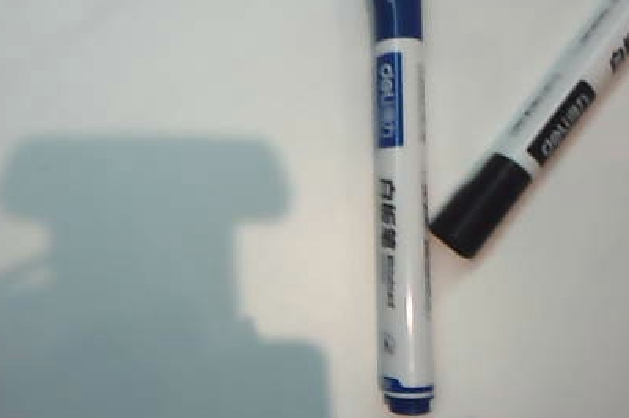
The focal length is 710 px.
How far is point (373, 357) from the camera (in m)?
0.23
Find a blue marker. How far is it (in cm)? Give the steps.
Position in the image: (400, 173)
Endpoints: (376, 176), (425, 174)
Span in pixels = √((425 - 376)² + (176 - 174)²) = 49 px
True span ≈ 1.5 cm
Distance = focal length · true span / span in pixels = 710 · 1.5 / 49 = 21.7 cm
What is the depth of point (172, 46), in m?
0.23
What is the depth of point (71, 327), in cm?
22.1
